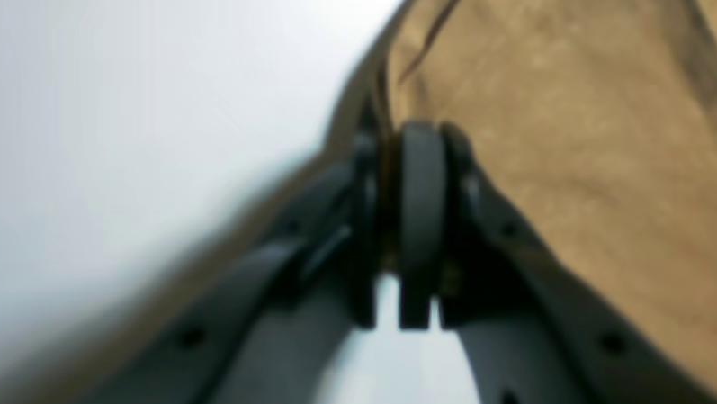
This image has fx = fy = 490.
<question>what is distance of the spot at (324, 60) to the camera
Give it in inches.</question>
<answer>Approximately 4.4 in.</answer>
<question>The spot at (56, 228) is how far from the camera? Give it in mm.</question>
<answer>The spot at (56, 228) sits about 104 mm away.</answer>
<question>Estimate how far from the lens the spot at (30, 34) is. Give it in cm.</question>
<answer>Roughly 9.5 cm from the viewpoint.</answer>
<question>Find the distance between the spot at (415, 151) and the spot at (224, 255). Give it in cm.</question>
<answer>approx 5.0 cm</answer>
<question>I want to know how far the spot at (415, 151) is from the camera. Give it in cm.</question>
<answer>Somewhere near 10.0 cm.</answer>
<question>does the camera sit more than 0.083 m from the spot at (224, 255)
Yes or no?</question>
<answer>Yes</answer>
